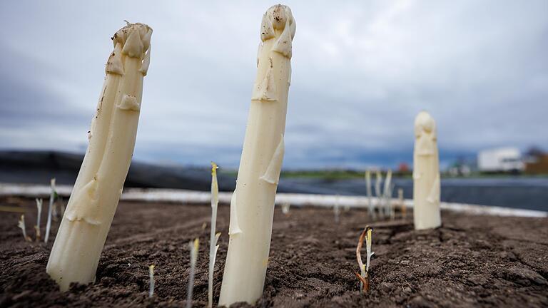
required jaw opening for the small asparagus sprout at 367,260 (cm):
0.9
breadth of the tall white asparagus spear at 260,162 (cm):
2.4
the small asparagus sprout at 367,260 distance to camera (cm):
21.8
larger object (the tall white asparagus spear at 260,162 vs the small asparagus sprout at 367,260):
tall white asparagus spear
